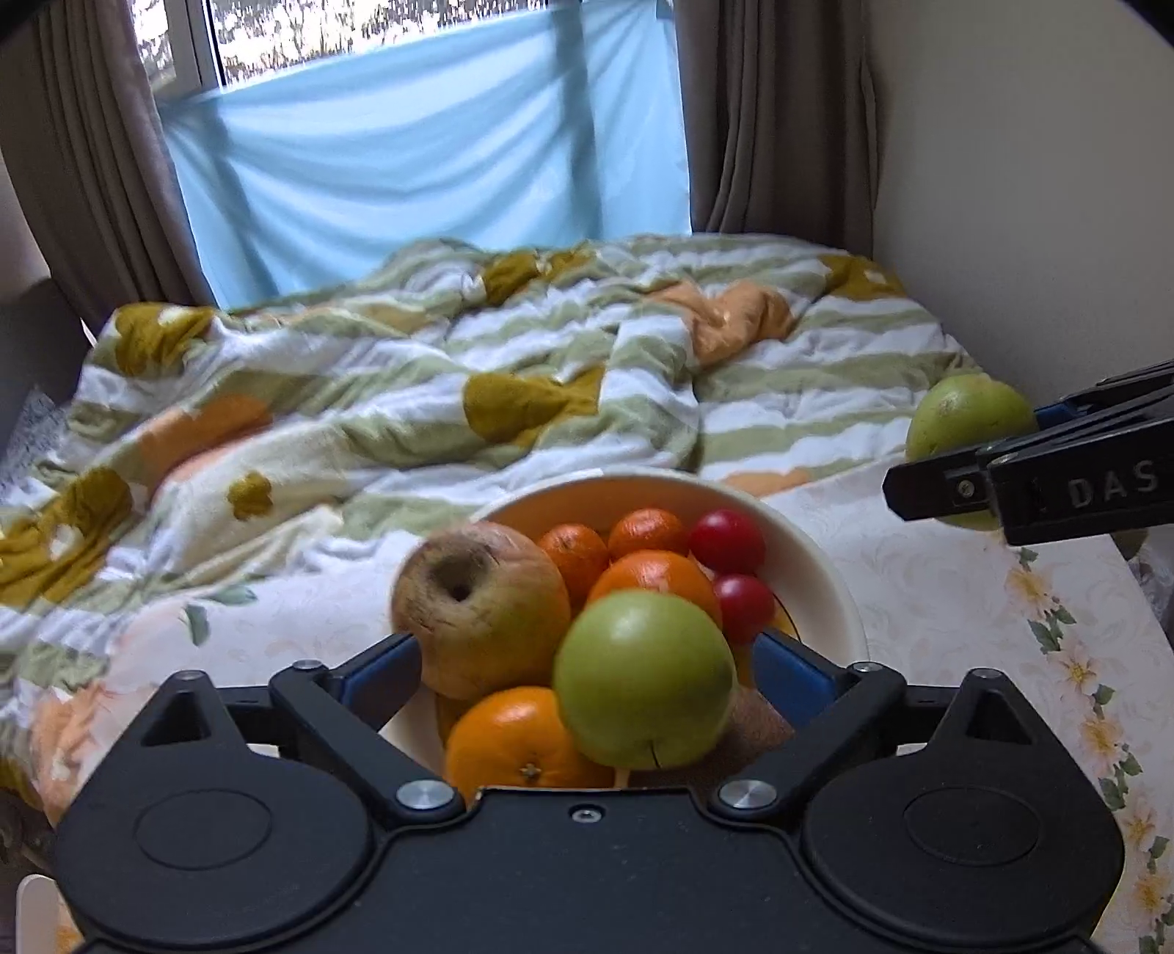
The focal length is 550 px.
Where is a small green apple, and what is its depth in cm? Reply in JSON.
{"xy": [644, 679], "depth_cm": 13.9}
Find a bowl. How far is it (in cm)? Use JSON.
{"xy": [822, 580], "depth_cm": 21.8}
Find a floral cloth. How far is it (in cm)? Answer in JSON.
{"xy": [954, 588], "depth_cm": 23.9}
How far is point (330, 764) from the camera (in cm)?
7.0
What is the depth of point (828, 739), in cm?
7.2
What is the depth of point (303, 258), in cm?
119.8
